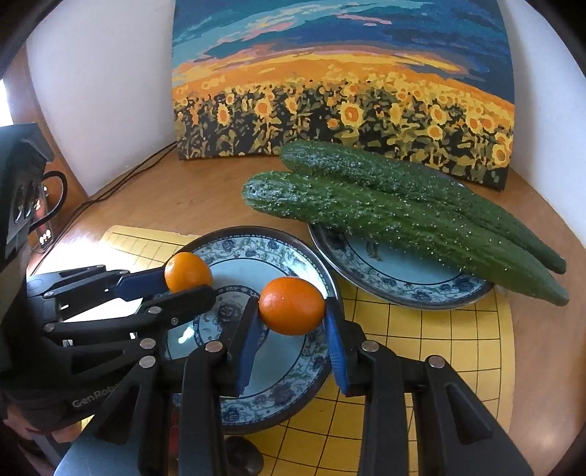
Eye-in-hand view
Of the yellow mat seen at 439,348 and the surface at 166,131, the more distant from the viewpoint is the surface at 166,131.
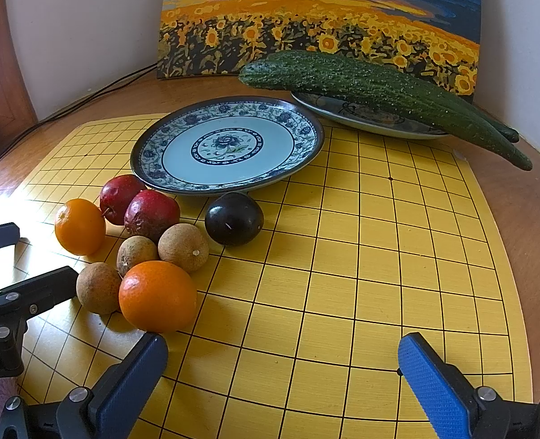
Of the dark plum seen at 234,218 and the surface at 123,80, the more distant from the viewpoint is the surface at 123,80.
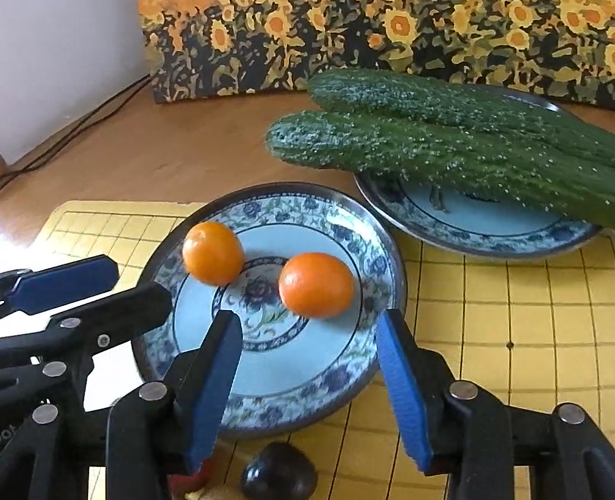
Of the dark fruit seen at 279,475 and the plate seen at 389,277, the more distant from the viewpoint is the plate.
